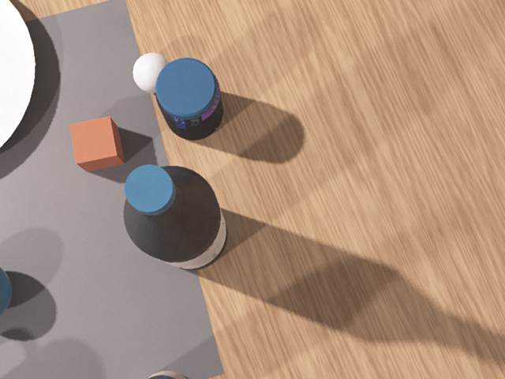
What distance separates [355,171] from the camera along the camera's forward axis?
721mm

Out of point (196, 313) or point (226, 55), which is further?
point (226, 55)

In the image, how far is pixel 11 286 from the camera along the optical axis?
67.8 cm

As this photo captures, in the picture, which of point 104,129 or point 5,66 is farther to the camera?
point 5,66

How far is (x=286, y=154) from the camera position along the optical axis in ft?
2.38

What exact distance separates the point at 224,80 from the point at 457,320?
36.0 centimetres

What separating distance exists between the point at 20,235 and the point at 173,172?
283 millimetres

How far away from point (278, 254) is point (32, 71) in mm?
331

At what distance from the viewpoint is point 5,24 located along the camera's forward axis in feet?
2.40

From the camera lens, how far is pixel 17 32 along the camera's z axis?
0.73m

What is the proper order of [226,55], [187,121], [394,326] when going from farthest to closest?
[226,55], [394,326], [187,121]

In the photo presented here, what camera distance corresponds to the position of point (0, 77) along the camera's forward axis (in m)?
0.73

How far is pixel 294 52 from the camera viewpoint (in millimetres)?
744

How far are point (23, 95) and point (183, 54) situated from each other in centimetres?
18.0

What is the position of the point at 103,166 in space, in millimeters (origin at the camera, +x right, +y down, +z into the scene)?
(-161, -24, 716)

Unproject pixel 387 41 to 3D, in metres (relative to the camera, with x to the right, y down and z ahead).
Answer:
(0.153, -0.167, 0.746)

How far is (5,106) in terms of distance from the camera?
719mm
